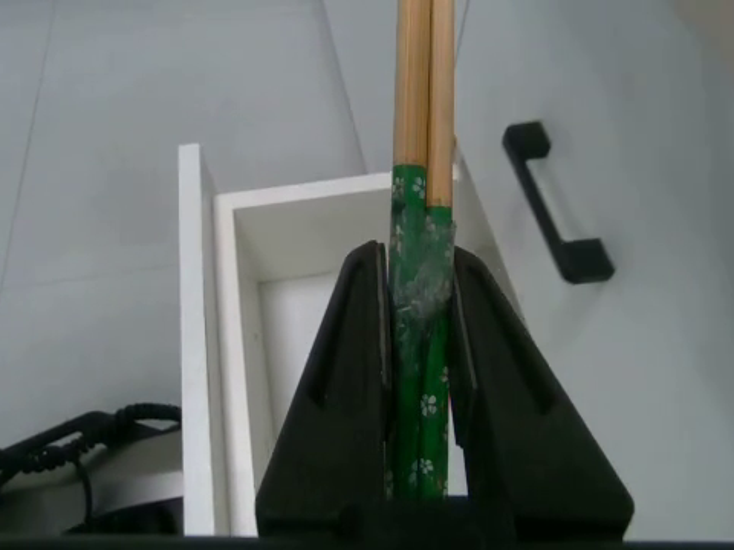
how far away is point (187, 138) from point (378, 188)
Report lengths in cm. Number only.
Answer:
85.2
Please tell me the depth of point (219, 437) as seen from the camera. Report lengths in cm. Number only.
Answer:
33.3
Do you think point (187, 138) or point (378, 188) is closer to the camera?
Answer:
point (378, 188)
I want to know how far point (586, 110) is from the camera. Report lengths in cm. Number only.
Answer:
23.0
